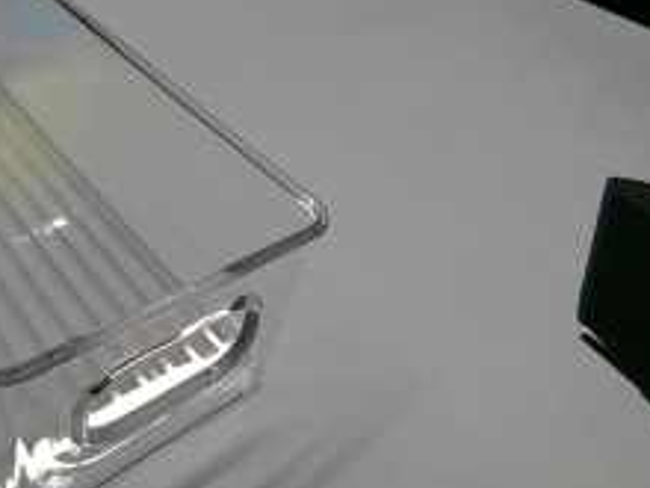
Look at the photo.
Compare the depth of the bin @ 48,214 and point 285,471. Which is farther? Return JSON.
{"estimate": "bin @ 48,214"}
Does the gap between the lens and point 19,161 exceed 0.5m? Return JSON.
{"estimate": false}
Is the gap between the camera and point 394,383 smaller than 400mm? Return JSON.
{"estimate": true}
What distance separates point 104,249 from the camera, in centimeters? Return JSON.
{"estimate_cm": 23.9}
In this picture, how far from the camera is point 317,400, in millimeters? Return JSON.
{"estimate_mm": 220}
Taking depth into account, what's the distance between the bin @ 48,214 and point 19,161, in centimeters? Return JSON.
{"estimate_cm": 3.7}
